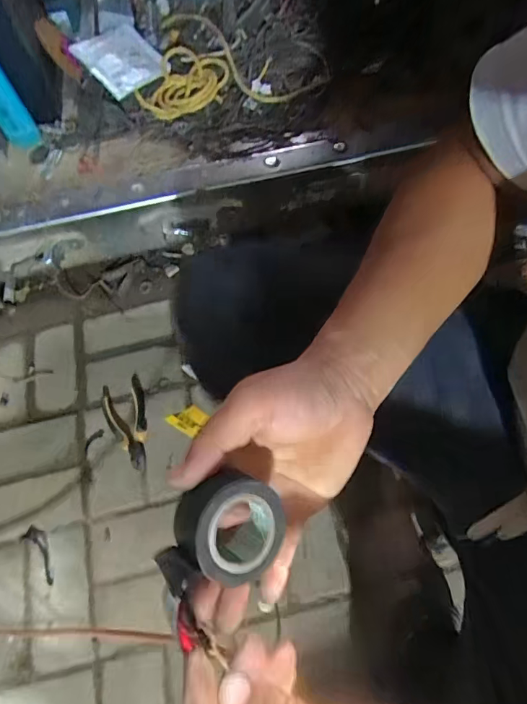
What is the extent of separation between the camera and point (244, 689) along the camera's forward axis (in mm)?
199

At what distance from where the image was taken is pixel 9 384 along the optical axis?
2.728ft

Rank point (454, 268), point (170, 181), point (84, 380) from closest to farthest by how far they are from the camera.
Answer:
point (454, 268)
point (170, 181)
point (84, 380)

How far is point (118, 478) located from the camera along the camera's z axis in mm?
756

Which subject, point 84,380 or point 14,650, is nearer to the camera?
point 14,650

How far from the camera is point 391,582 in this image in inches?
26.58

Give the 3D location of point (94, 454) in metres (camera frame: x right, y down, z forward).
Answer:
(-0.289, 0.176, 0.764)

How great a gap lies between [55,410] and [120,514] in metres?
0.23

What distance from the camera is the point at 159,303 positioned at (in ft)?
2.96

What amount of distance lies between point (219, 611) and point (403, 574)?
1.781ft

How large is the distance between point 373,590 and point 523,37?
0.68 m

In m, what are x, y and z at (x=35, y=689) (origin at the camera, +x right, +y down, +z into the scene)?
(-0.326, 0.483, 0.640)

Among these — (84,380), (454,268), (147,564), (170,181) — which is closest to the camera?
(454,268)

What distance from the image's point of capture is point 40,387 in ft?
2.72

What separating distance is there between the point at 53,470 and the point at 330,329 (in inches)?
25.95

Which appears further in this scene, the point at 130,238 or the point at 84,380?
the point at 84,380

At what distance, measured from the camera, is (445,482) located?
0.39m

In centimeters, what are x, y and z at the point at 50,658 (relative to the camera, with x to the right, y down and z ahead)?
(-31.1, 44.9, 65.6)

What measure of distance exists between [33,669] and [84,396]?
42.3cm

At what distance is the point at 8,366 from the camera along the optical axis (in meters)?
0.84

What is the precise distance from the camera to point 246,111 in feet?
2.15

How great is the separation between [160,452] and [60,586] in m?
0.25
